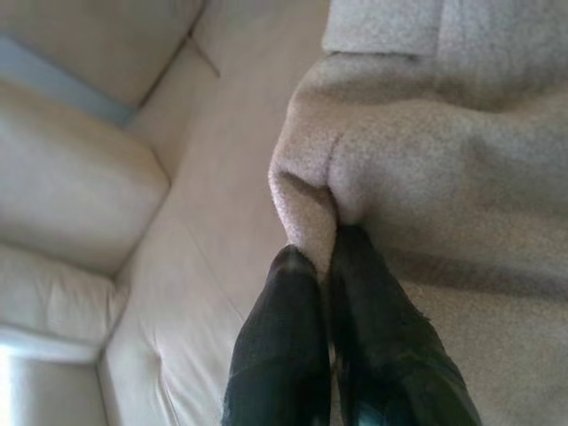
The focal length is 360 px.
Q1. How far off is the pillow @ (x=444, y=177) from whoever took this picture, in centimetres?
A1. 7.2 centimetres

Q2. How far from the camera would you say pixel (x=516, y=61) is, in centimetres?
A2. 7.1 centimetres

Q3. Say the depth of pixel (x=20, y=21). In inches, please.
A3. 33.2 inches

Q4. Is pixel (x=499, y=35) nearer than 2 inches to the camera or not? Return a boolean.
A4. False

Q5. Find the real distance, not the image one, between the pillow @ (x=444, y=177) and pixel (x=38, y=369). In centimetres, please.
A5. 106.1 centimetres

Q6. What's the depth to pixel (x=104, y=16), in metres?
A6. 0.876 metres

